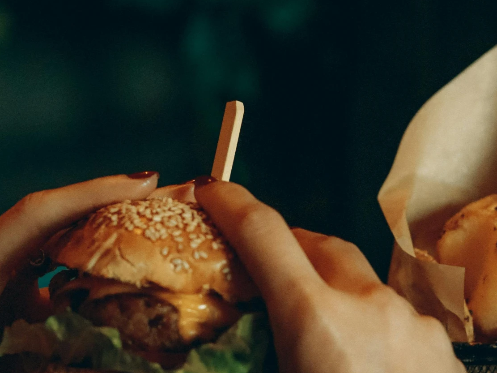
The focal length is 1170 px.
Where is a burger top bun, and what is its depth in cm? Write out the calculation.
Position in the image: (155, 249)
Endpoints: (62, 234), (243, 268)
Size in pixels = √((243 - 62)² + (268 - 234)²) = 184 px
Real size ≈ 6.9 cm
Distance = focal length × real size / size in pixels = 1170 × 6.9 / 184 = 43.9 cm
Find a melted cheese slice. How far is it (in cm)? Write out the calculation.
Position in the image: (184, 302)
Endpoints: (67, 281), (235, 319)
Size in pixels = √((235 - 67)² + (319 - 281)²) = 172 px
Real size ≈ 6.4 cm
Distance = focal length × real size / size in pixels = 1170 × 6.4 / 172 = 43.5 cm
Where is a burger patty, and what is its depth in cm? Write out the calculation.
Position in the image: (137, 320)
Endpoints: (82, 302), (190, 343)
Size in pixels = √((190 - 82)² + (343 - 302)²) = 116 px
Real size ≈ 4.2 cm
Distance = focal length × real size / size in pixels = 1170 × 4.2 / 116 = 42.4 cm
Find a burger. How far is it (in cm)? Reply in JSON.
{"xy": [145, 337], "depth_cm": 42.8}
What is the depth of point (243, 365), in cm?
41.2
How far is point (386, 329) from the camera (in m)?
0.375
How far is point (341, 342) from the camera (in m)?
0.369
